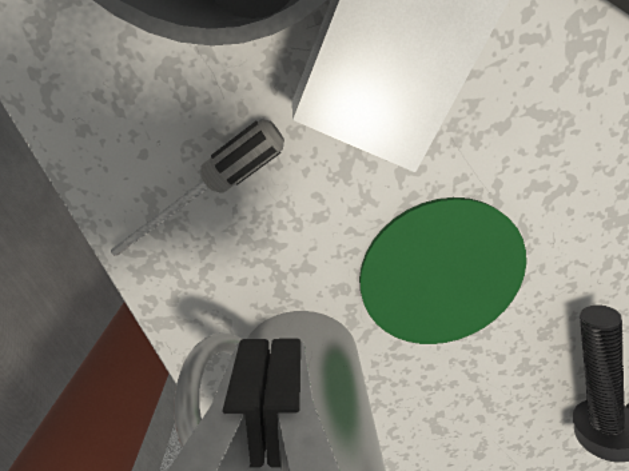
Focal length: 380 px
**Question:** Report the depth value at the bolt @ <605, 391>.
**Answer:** 23.8cm

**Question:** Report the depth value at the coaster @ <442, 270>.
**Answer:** 22.0cm

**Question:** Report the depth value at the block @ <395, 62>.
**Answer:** 12.1cm

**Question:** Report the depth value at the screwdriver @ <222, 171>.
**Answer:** 17.5cm

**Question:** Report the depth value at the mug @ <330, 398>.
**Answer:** 17.4cm

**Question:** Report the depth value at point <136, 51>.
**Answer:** 16.8cm

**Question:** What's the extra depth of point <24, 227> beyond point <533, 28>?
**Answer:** 40.6cm

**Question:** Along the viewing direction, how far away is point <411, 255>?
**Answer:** 21.5cm

